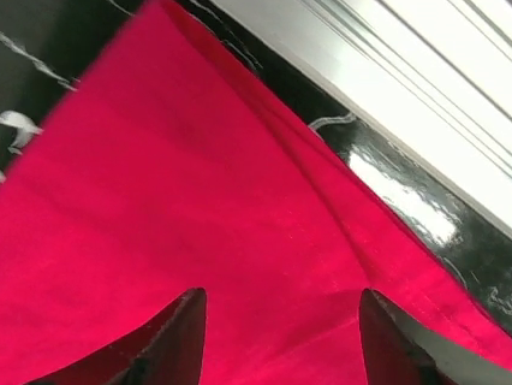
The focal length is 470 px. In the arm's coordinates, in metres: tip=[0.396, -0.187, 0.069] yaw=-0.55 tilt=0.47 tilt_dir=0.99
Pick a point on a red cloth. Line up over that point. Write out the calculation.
Red cloth: at (171, 178)
Spot straight below the gripper: (281, 232)
Offset right in the picture ~ -0.043 m
Offset up in the picture ~ 0.025 m
Picture right, in the arm's axes = (cos(yaw), sin(yaw)) = (cos(-0.55), sin(-0.55)) = (0.853, -0.523)
Picture up, in the arm's axes = (-sin(yaw), cos(yaw)) = (0.523, 0.853)
Move = offset right * picture right + offset up * picture up = -0.043 * (0.853, -0.523) + 0.025 * (0.523, 0.853) = (-0.024, 0.044) m
Target = tip + move = (0.396, -0.187) + (-0.024, 0.044) = (0.372, -0.143) m
Length of the move = sqrt((-0.024)**2 + 0.044**2) = 0.050 m
Lined up before moving (within 0.02 m)? 0.050 >= 0.02, so no
